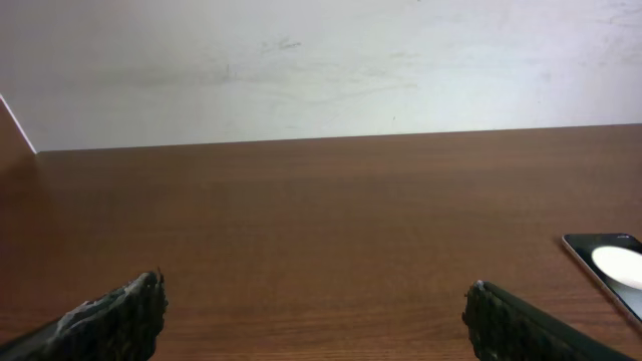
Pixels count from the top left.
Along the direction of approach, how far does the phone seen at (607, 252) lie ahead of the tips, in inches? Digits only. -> 7.5
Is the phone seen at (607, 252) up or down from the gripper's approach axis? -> down
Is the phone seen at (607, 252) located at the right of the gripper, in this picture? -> yes
